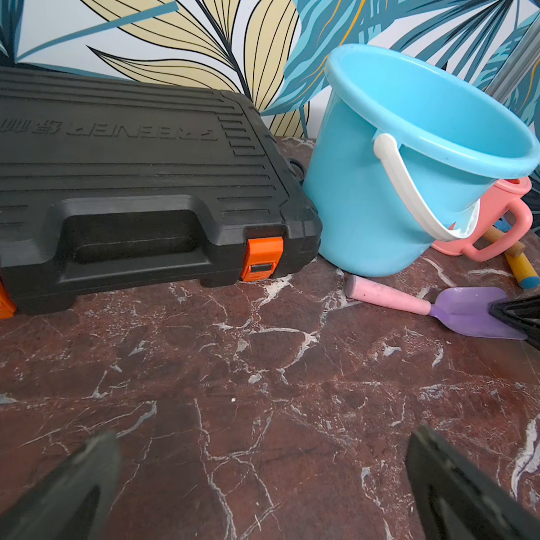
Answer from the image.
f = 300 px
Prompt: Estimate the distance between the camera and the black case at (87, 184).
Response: Around 25.9 cm.

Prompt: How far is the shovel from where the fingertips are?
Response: Something like 36.7 cm.

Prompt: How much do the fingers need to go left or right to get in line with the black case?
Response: Looks like 14.9 cm left.

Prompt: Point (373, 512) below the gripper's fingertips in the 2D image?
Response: Yes.

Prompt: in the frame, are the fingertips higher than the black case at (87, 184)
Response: No.

